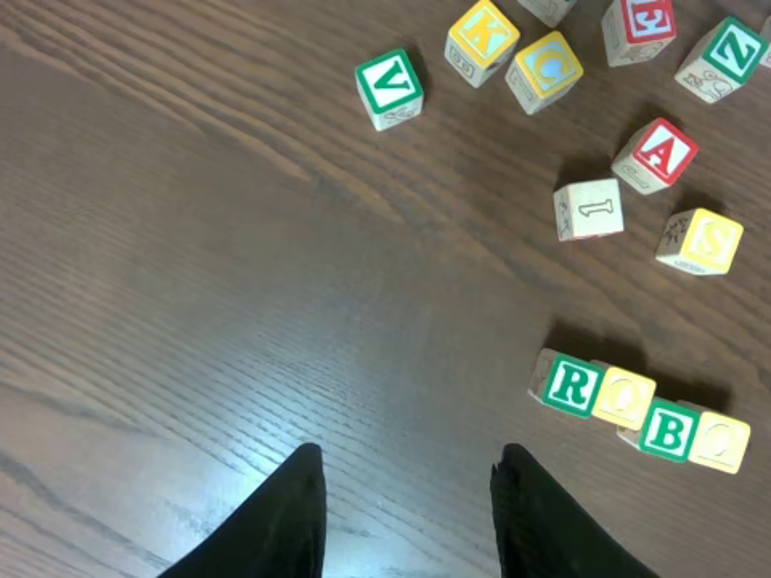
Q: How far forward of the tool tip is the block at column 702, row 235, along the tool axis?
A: 206 mm or so.
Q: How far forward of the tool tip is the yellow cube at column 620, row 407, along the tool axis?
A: 164 mm or so.
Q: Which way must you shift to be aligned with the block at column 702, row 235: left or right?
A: The answer is right.
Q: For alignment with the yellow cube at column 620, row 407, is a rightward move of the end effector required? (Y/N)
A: Y
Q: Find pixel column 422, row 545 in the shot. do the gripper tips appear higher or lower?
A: In the shot, the gripper tips appear higher than pixel column 422, row 545.
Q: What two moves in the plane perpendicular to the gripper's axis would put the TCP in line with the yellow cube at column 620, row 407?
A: It's 122 mm right and 116 mm down.
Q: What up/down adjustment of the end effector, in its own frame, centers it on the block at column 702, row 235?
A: It's 29 mm down.
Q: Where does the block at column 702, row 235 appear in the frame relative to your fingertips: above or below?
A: In the frame, the block at column 702, row 235 is above the fingertips.
